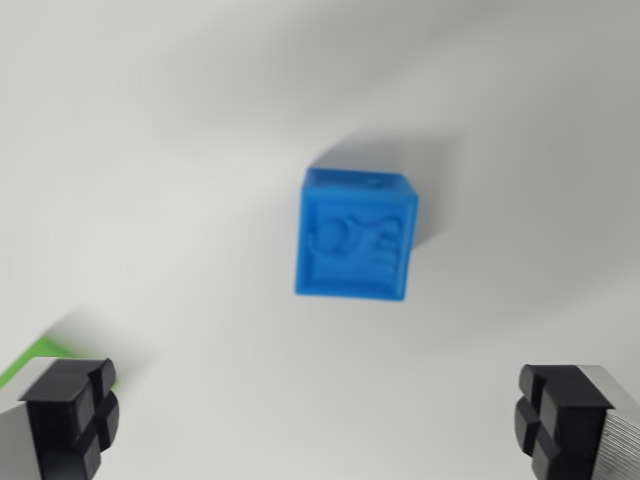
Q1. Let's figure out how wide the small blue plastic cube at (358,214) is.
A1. 5.2 cm

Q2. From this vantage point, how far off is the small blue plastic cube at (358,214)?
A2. 23.3 cm

